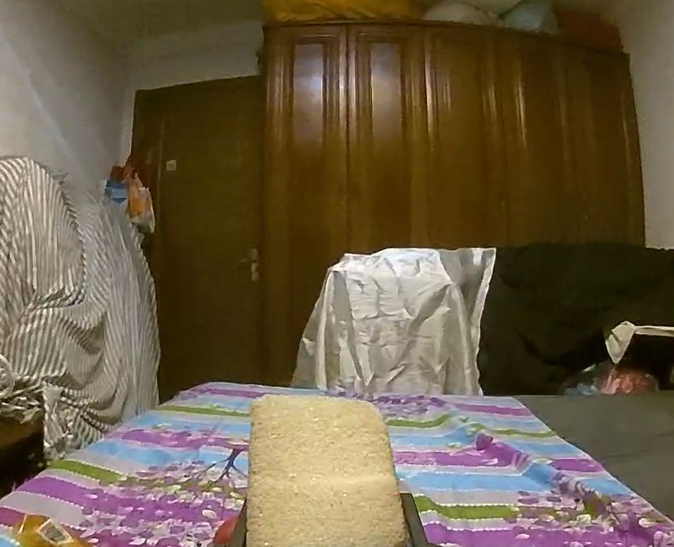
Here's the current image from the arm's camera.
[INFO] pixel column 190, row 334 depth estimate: 2.745 m.
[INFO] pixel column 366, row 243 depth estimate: 2.253 m.
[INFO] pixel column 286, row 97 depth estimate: 2.325 m.
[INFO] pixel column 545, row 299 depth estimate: 1.799 m.
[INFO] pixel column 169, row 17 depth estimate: 2.636 m.
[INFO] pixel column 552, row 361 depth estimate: 1.693 m.
